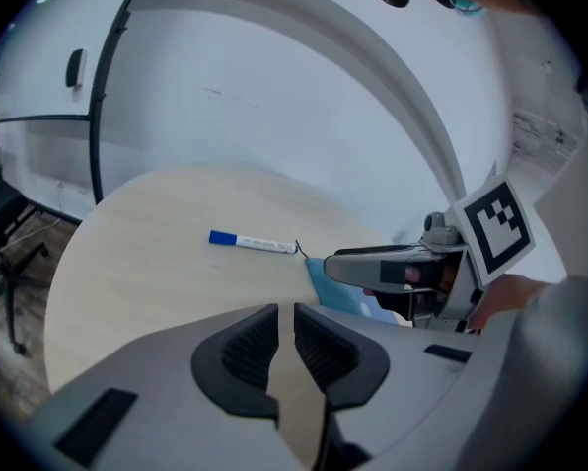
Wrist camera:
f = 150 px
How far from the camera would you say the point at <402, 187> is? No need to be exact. 98 centimetres
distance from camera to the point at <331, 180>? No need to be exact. 83 centimetres
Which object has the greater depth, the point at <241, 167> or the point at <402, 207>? The point at <402, 207>
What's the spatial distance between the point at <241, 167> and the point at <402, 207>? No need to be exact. 128 centimetres
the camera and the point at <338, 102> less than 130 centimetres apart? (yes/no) Yes
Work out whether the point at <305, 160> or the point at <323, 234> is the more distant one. The point at <305, 160>
